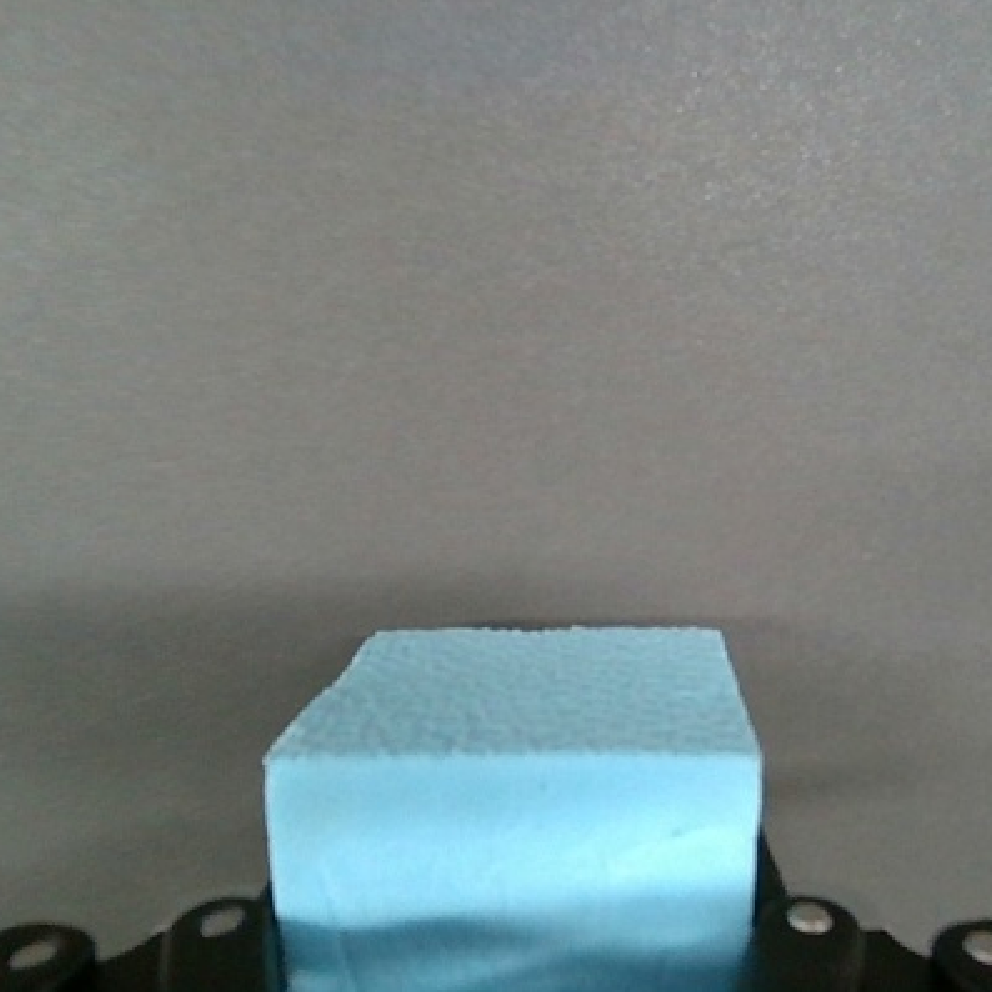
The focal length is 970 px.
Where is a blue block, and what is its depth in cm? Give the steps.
Position in the image: (513, 818)
Endpoints: (271, 864), (753, 864)
Size in pixels = 753 - 271 = 482 px
Actual size ≈ 5.9 cm
Depth = focal length * actual size / size in pixels = 970 * 5.9 / 482 = 11.9 cm
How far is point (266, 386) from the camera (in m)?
0.174
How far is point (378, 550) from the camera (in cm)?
17.9
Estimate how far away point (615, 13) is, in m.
0.170
